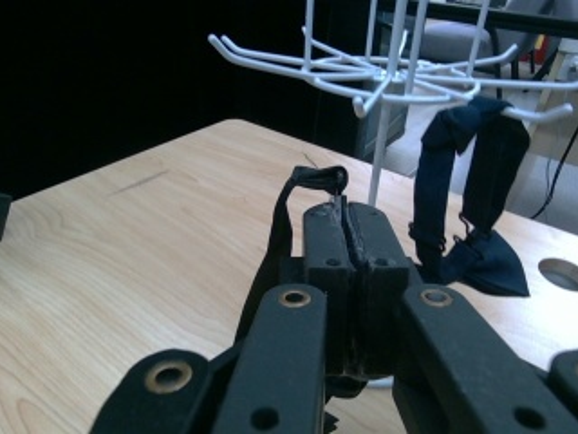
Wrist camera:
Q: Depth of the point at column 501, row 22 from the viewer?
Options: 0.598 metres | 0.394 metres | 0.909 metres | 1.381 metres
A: 0.909 metres
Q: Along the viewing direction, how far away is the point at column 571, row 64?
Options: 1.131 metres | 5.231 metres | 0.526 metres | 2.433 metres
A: 1.131 metres
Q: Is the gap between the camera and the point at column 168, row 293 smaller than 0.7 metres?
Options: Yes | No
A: Yes
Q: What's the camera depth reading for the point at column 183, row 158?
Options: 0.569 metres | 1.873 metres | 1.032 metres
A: 0.569 metres
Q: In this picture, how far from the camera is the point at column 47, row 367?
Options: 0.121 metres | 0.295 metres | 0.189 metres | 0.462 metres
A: 0.295 metres
